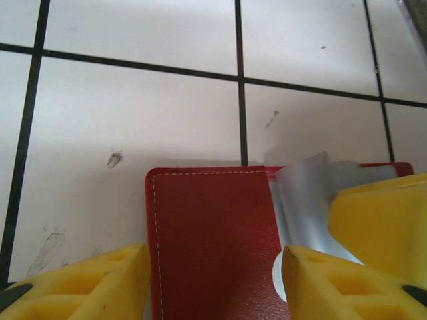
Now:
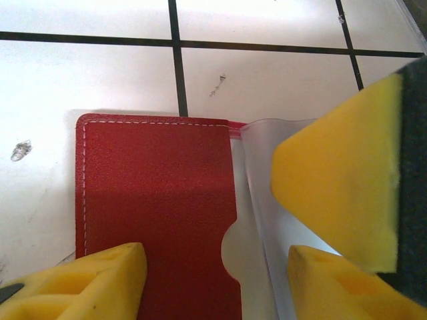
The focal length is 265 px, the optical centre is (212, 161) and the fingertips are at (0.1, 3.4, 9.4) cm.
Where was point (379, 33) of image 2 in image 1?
[408, 86]
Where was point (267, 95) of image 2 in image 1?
[311, 131]
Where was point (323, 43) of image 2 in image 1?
[360, 90]
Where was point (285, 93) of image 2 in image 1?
[326, 130]
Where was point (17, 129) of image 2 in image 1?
[112, 141]
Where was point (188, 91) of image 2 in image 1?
[248, 122]
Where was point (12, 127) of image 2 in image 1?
[109, 138]
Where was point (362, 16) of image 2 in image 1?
[394, 68]
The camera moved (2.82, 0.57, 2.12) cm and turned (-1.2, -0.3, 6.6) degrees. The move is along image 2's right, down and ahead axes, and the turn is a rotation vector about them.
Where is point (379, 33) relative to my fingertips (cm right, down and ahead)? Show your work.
Same point in image 1: (408, 86)
Lens distortion: small
Corrected for the turn = (408, 86) rotated by (1.2, 0.3, -6.6) degrees = (401, 57)
Parallax in y = 57 − 33 = 24 px
Pixels from centre = 57 − 161 = -104 px
Depth = (focal length × move down − pixels from centre × move ahead) / parallax = (265 × 0.57 − (-104) × 2.12) / 24 = (151.05 − (-220.48)) / 24 = 371.53 / 24 = 15.5 cm
Right of the camera ≈ 10.0 cm
Down from the camera ≈ -7.6 cm
Offset = (right, down, depth) − fingertips = (10.0, -7.6, 15.5) − (0.1, 3.4, 9.4) = (9.9, -11.0, 6.1) cm
Between the fingers? no
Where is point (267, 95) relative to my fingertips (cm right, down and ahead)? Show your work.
Same point in image 1: (311, 131)
Lens distortion: small
Corrected for the turn = (311, 131) rotated by (1.2, 0.3, -6.6) degrees = (308, 114)
Parallax in x = 308 − 267 = 41 px
Pixels from centre = 308 − 212 = 96 px
Depth = (focal length × move right − pixels from centre × move ahead) / parallax = (265 × 2.82 − 96 × 2.12) / 41 = (747.3 − 203.52) / 41 = 543.78 / 41 = 13.3 cm
Right of the camera = (x − centre x) × depth / focal length = (267 − 212) × 13.3 / 265 = 2.8 cm
Down from the camera = (y − centre y) × depth / focal length = (95 − 161) × 13.3 / 265 = -3.3 cm
Offset = (right, down, depth) − fingertips = (2.8, -3.3, 13.3) − (0.1, 3.4, 9.4) = (2.7, -6.7, 3.9) cm
Between the fingers? no
